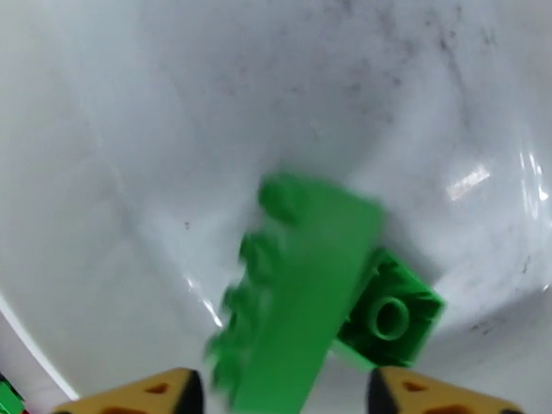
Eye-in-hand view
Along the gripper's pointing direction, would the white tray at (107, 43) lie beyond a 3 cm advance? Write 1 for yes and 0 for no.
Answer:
1
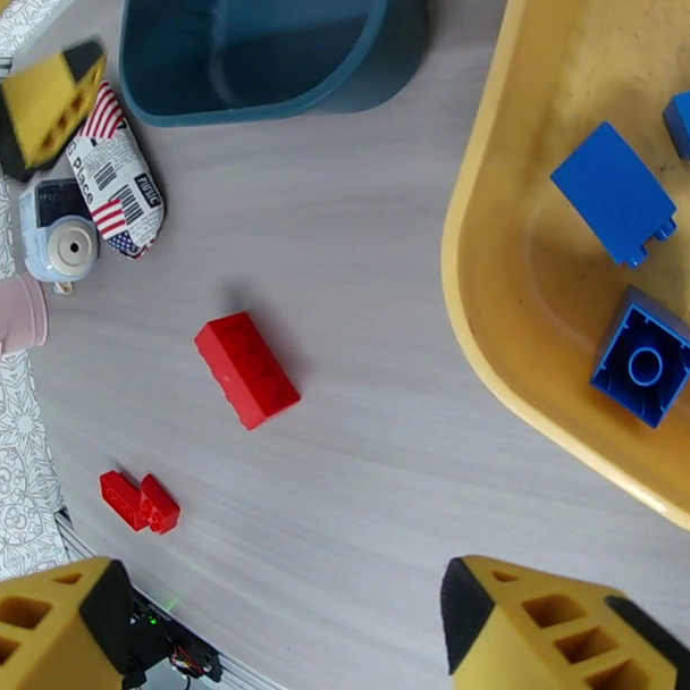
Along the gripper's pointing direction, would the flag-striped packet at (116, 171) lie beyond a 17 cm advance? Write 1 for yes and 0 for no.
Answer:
1
